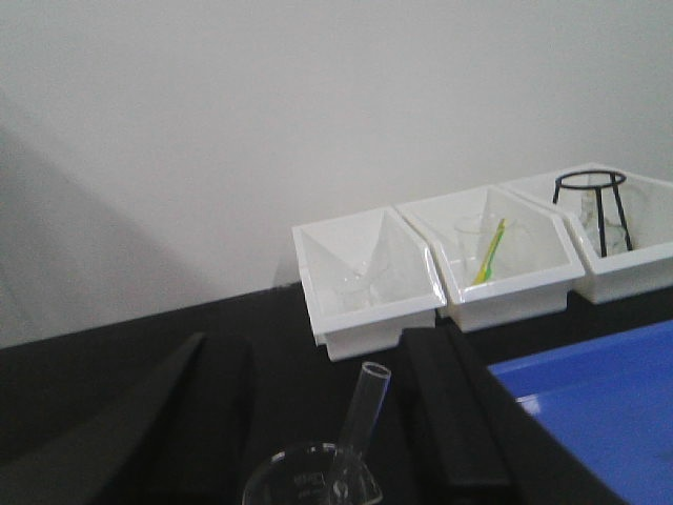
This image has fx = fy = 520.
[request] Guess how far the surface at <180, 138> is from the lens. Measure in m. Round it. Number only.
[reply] 0.77
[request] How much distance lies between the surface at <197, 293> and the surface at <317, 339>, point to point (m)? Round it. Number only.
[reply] 0.29
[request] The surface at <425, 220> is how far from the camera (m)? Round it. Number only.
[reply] 0.77
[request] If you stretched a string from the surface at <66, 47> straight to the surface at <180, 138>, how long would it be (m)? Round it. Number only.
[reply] 0.19
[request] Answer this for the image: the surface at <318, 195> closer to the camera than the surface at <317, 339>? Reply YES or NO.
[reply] NO
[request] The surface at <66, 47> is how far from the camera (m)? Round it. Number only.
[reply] 0.72
